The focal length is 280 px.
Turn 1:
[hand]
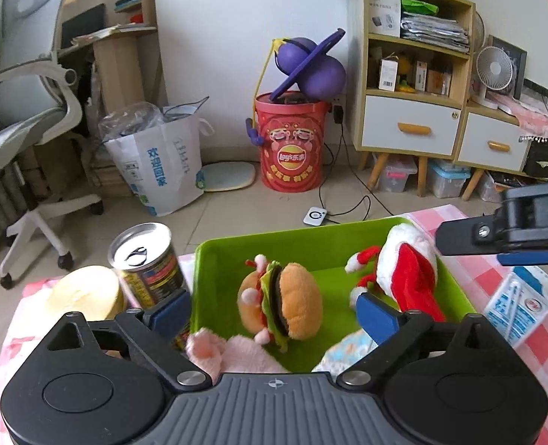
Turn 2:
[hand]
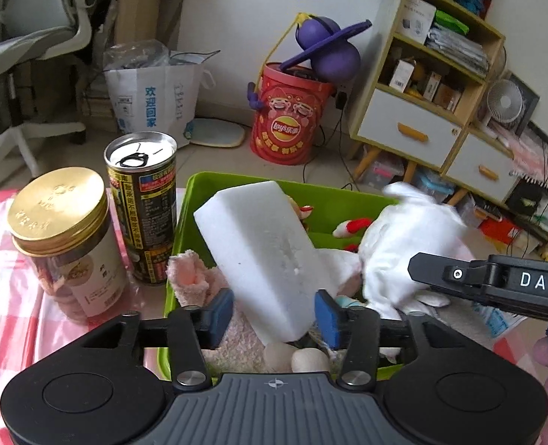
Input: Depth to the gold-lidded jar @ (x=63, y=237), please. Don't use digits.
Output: Five inches
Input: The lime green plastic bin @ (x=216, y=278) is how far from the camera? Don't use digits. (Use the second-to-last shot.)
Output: Twelve inches
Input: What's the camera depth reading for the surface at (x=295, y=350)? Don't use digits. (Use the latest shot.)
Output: Six inches
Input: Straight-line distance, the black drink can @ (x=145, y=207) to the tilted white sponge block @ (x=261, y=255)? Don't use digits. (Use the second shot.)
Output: Four inches
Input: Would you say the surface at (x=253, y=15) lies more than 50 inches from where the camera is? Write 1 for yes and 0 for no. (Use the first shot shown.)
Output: 0
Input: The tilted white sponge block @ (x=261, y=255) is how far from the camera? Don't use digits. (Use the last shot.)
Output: Six inches
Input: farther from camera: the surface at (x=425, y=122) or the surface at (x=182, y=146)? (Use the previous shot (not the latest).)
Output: The surface at (x=182, y=146)
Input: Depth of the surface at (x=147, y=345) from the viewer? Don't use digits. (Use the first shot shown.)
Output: Three inches
